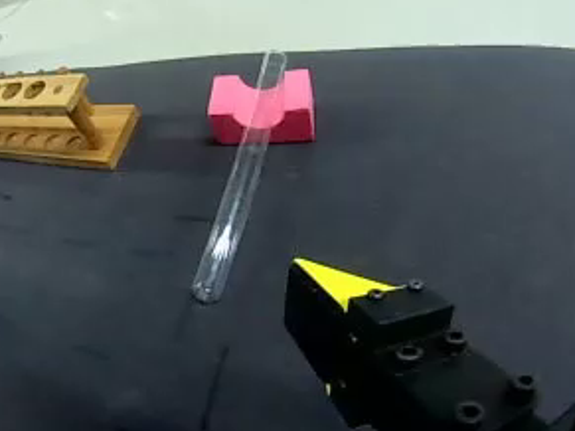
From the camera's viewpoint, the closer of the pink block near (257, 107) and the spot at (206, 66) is the pink block near (257, 107).
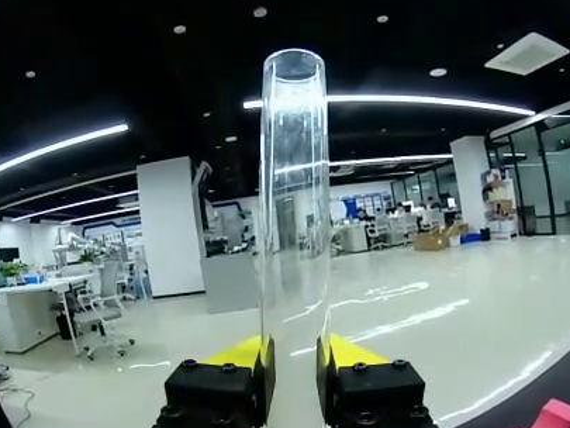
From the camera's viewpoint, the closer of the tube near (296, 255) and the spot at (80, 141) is the tube near (296, 255).
